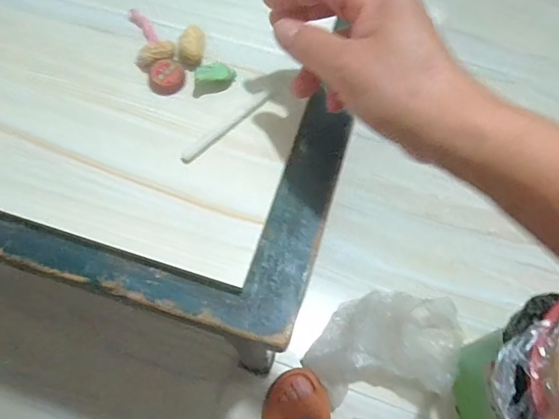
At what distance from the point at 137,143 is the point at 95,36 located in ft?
0.33

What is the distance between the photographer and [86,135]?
30.5 cm

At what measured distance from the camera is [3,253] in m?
0.28

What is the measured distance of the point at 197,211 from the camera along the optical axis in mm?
283

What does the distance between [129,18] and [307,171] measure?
18.0 centimetres

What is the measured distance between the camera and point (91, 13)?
0.34 meters

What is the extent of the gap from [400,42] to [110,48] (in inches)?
8.84

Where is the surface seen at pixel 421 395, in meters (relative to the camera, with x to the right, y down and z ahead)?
(0.247, 0.323, 0.773)

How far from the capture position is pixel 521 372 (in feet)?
1.72

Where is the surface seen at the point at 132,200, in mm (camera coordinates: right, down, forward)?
(-94, -6, 283)

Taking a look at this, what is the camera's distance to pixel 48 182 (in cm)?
28.6

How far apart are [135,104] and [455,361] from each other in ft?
2.24

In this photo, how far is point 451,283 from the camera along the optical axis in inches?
33.22

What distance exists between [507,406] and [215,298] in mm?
430

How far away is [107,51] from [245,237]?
18.2 centimetres

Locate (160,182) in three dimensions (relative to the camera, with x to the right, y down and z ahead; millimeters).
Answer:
(-78, -17, 289)

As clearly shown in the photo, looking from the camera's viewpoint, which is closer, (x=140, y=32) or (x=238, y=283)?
(x=238, y=283)

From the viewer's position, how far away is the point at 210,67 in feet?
1.00

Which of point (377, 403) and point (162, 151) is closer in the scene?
point (162, 151)

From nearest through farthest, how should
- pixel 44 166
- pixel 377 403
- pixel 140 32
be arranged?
pixel 44 166 → pixel 140 32 → pixel 377 403

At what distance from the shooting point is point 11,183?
286mm

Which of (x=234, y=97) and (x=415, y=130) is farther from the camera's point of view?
(x=234, y=97)

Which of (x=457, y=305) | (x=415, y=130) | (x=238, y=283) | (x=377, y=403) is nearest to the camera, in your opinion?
(x=415, y=130)
